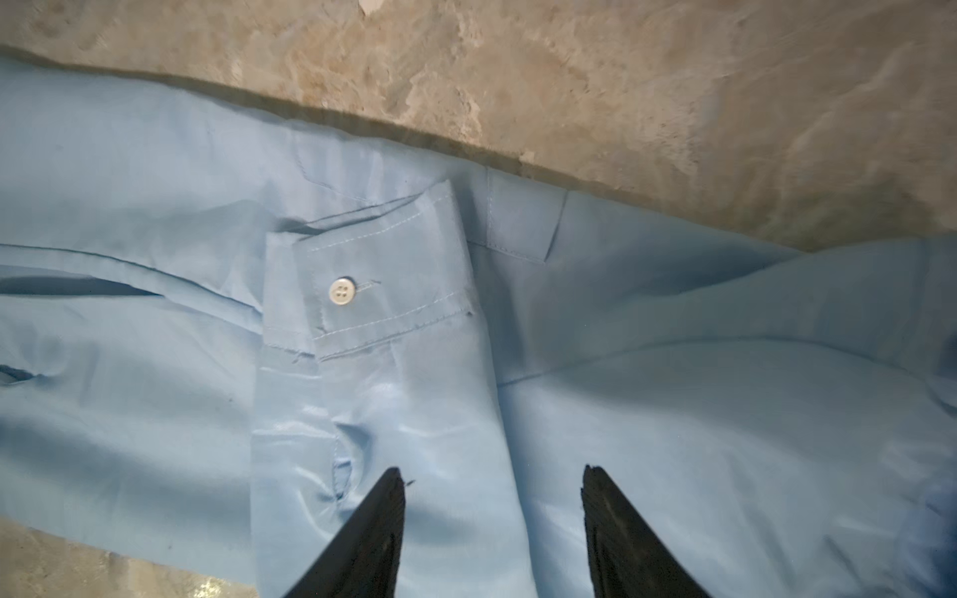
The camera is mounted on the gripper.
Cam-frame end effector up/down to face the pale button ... Up
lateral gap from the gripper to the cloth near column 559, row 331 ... Right by 32 mm
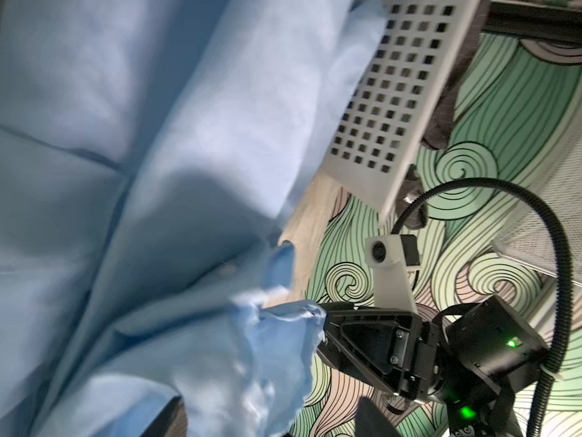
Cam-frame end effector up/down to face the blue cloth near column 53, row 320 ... Up
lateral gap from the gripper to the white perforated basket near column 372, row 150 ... Right by 98 mm
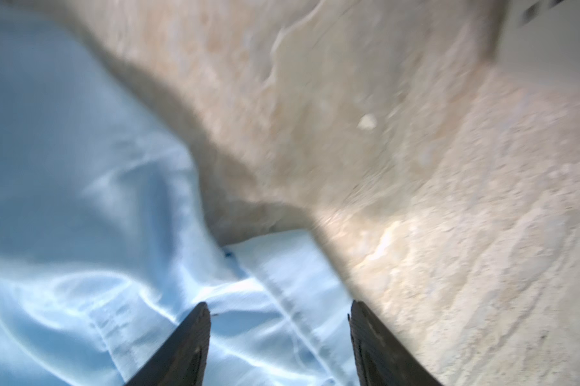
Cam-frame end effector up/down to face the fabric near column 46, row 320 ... Down
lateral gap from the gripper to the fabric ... Left by 124 mm
